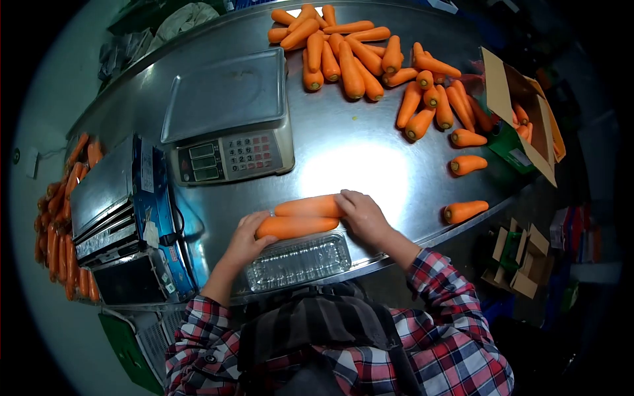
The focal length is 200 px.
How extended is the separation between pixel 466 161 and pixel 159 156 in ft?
2.927

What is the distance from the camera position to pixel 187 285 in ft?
1.349

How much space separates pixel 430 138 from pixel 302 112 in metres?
0.385

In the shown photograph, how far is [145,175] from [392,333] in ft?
1.900

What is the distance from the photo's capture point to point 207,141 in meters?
0.420

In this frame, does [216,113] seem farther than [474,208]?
No

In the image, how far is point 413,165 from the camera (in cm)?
51.6

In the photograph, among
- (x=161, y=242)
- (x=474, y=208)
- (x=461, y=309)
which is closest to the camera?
(x=461, y=309)

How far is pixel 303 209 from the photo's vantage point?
44.8cm

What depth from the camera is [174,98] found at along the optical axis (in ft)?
1.259

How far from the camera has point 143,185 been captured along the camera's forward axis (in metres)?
0.343

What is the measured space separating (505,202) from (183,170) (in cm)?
100.1

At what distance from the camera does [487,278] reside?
0.998 metres

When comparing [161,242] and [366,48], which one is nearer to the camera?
[161,242]

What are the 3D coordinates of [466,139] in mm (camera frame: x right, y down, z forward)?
(452, -184, 497)

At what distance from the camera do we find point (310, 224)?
0.441m

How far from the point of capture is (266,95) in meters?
0.421

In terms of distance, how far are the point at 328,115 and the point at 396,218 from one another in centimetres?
33.2

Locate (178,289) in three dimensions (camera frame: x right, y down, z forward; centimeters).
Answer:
(-34.3, 21.8, 36.3)

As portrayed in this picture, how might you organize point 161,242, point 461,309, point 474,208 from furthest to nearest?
1. point 474,208
2. point 161,242
3. point 461,309

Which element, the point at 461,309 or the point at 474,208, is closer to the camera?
the point at 461,309

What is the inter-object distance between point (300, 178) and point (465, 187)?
0.532 m

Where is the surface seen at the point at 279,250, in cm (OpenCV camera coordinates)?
(-9.5, 11.8, 44.8)
